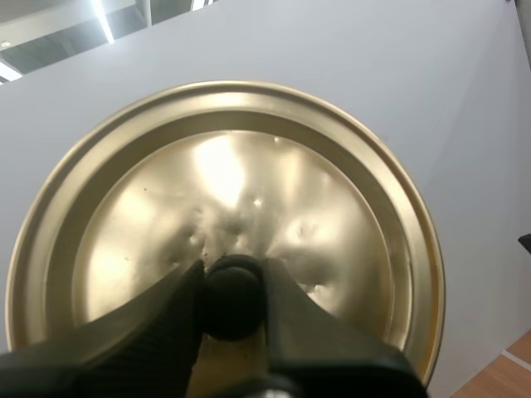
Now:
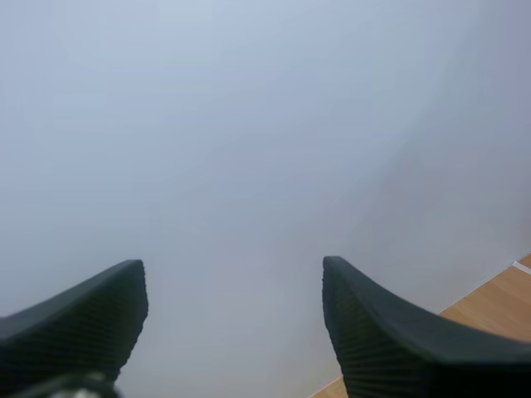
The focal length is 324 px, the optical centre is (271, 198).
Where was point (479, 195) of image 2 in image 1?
[460, 294]
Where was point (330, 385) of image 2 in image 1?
out of view
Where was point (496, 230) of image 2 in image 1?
[481, 323]
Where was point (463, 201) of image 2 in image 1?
[447, 301]
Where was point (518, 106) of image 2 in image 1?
[480, 222]
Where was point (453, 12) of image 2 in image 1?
[417, 164]
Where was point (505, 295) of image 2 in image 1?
[499, 385]
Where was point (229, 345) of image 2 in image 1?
out of view
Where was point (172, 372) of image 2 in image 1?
out of view
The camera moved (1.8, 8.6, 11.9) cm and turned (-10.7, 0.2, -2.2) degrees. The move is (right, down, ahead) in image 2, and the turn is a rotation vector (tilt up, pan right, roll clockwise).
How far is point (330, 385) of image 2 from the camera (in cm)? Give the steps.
In image 1: out of view, so can't triangulate
Depth by eye ≈ 53.6 cm
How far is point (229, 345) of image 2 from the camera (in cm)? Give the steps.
In image 1: out of view, so can't triangulate
Depth by eye ≈ 44.7 cm
